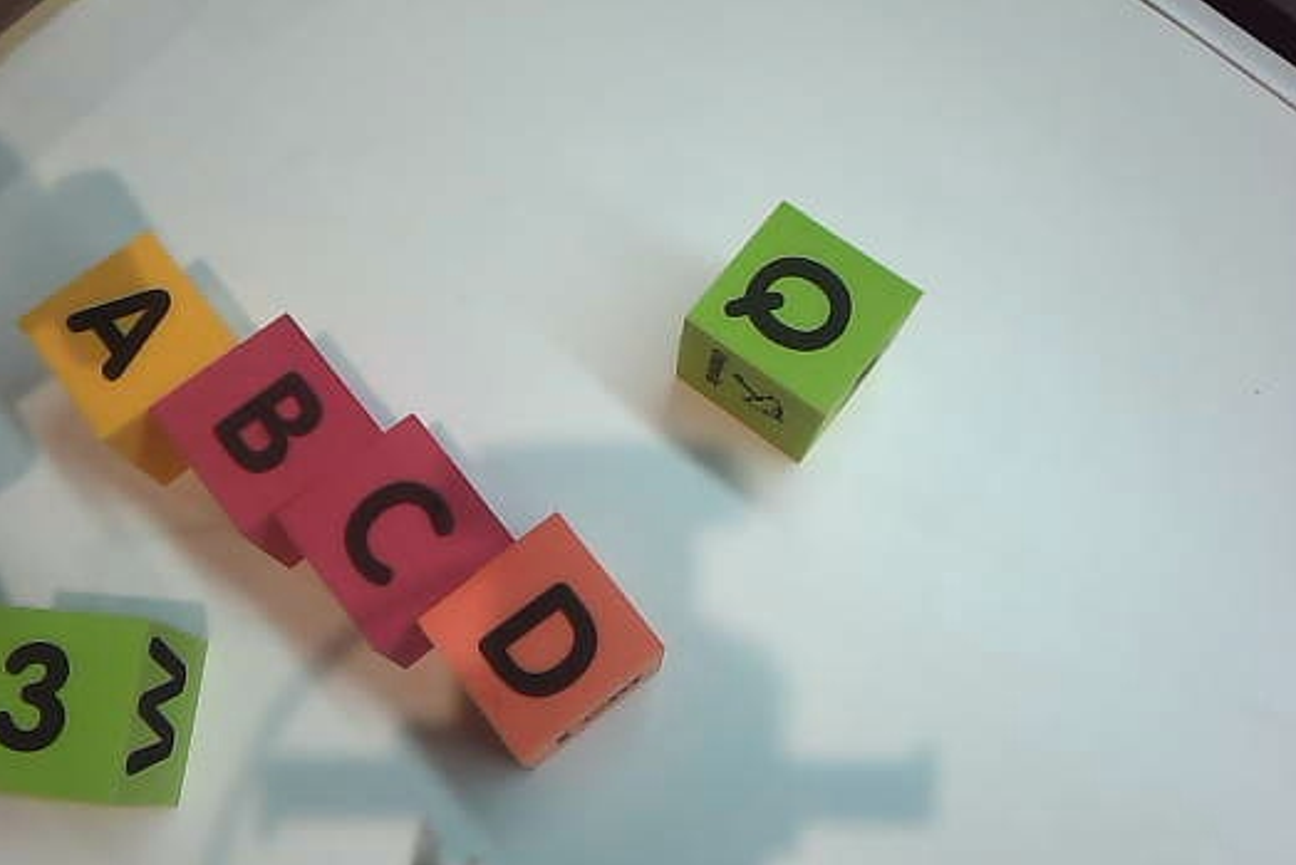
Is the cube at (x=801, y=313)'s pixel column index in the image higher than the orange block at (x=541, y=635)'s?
yes
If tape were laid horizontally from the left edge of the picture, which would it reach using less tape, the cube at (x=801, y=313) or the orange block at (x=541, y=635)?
the orange block
